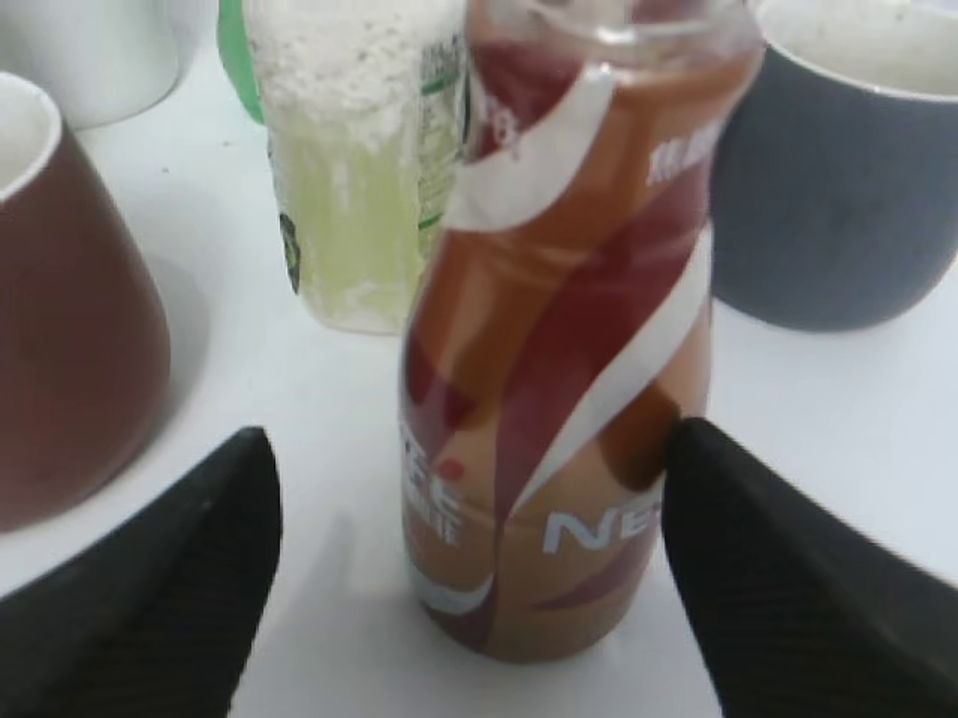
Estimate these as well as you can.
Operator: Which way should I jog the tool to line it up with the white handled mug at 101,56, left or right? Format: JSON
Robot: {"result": "left"}
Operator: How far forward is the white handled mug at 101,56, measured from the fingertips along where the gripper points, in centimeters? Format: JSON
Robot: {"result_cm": 23.7}
